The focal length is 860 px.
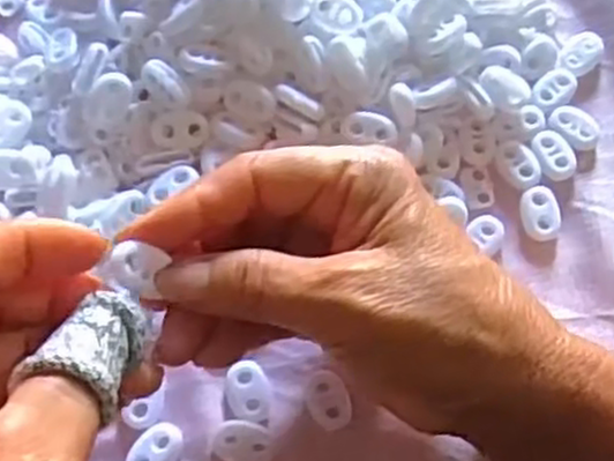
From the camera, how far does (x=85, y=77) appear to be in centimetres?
34.9

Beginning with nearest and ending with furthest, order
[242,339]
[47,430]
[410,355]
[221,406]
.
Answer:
[47,430], [410,355], [242,339], [221,406]

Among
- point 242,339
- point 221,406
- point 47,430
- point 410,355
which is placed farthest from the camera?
point 221,406

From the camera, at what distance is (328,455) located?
31.4 centimetres

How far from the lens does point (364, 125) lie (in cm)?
33.8

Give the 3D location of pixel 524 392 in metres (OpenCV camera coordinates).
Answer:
(0.067, 0.049, 0.260)

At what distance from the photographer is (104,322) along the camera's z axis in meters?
0.257

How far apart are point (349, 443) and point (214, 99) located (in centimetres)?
14.3

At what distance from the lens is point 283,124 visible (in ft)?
1.147

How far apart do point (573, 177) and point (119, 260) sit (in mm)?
185

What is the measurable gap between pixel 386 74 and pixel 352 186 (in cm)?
8.6

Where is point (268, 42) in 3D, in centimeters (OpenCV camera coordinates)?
(-1.5, -7.6, 34.7)

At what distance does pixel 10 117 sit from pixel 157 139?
0.057m

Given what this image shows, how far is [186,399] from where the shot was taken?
1.074ft

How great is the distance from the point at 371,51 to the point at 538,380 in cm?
15.0

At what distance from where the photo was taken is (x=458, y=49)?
345 mm

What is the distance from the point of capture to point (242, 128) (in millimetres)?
347

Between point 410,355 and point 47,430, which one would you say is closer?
point 47,430

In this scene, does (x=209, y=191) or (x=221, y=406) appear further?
(x=221, y=406)

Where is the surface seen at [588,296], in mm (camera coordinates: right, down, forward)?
(111, 26, 331)

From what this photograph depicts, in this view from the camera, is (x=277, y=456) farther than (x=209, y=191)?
Yes

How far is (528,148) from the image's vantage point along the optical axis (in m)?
0.346

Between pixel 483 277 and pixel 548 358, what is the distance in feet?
0.105
